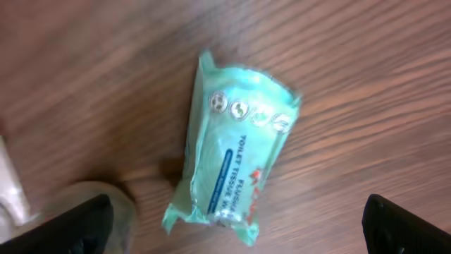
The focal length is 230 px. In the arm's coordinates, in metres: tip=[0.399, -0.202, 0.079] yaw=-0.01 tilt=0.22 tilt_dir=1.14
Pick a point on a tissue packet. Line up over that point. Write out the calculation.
Tissue packet: at (236, 149)
Going straight down, the gripper lands at: (217, 160)
Offset right in the image ≈ 0.012 m
Offset up in the image ≈ 0.006 m
Image right, in the arm's axes = (cos(yaw), sin(yaw)) = (cos(-0.01), sin(-0.01)) = (1.000, -0.010)
Image up, in the arm's axes = (-sin(yaw), cos(yaw)) = (0.010, 1.000)
Move = offset right × image right + offset up × image up = 0.012 × (1.000, -0.010) + 0.006 × (0.010, 1.000) = (0.012, 0.006) m
New position = tip + move = (0.399, -0.202) + (0.012, 0.006) = (0.411, -0.196) m
Length of the move = √(0.012² + 0.006²) = 0.013 m
Lined up already (within 0.02 m)? 0.013 < 0.02, so yes
